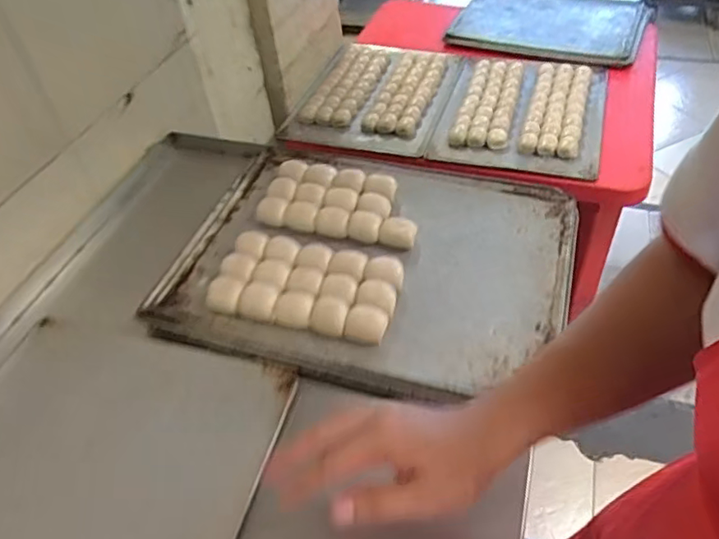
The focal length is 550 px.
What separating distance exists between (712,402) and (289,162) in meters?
0.659

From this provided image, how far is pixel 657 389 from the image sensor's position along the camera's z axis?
0.401m

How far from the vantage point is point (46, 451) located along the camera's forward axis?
1.782ft

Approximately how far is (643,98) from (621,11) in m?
0.404

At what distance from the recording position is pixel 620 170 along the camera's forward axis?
1.043 m

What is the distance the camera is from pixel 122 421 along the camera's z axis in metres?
0.559

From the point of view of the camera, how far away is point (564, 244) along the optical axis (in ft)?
2.220

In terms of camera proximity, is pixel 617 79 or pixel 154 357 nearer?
pixel 154 357

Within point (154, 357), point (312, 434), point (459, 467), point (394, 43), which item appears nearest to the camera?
point (459, 467)

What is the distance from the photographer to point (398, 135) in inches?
47.59

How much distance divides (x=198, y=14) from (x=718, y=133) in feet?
2.926

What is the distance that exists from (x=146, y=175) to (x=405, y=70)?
2.463 feet

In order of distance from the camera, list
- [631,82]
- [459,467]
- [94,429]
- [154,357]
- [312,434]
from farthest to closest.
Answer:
[631,82] > [154,357] > [94,429] > [312,434] > [459,467]

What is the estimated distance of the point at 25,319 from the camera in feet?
2.273

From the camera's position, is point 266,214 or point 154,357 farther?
point 266,214

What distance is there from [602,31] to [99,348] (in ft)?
4.797

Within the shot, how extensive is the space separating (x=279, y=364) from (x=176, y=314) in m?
0.148

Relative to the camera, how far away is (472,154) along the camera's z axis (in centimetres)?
112.8

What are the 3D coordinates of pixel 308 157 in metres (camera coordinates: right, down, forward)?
(-0.076, -0.168, 0.827)

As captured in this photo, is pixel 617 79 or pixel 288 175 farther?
pixel 617 79

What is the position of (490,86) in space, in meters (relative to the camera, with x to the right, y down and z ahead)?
(0.312, -0.433, 1.301)

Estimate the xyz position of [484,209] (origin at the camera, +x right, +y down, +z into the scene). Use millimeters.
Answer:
(167, -79, 733)

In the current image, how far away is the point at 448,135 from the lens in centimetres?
116.6
